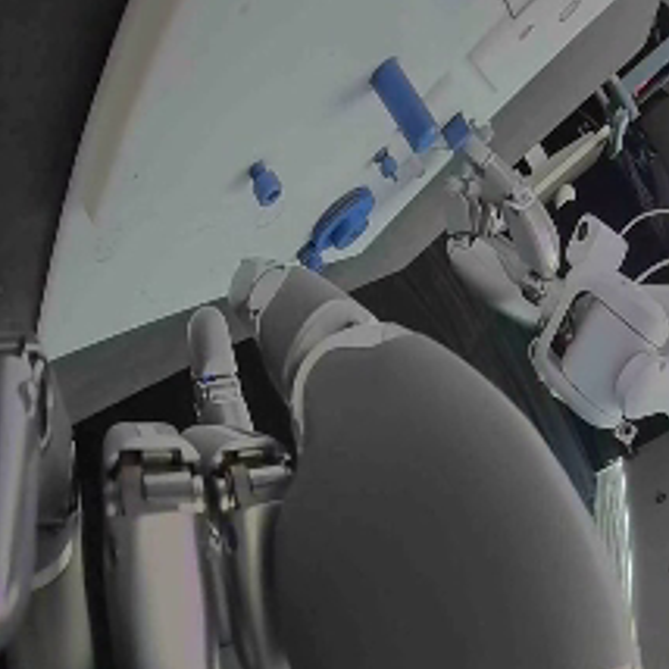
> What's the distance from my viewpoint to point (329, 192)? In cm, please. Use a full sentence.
The range from the camera to point (329, 192) is 28.8 cm.
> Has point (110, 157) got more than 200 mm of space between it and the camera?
No.
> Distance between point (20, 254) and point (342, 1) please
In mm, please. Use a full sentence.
A string stretched from point (20, 254) to point (342, 1) would measure 143 mm.
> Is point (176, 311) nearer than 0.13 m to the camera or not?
No.
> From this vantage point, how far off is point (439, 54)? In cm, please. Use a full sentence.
Looking through the camera, point (439, 54) is about 22.4 cm away.
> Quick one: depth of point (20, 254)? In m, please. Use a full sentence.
In camera coordinates, point (20, 254) has a depth of 0.137 m.
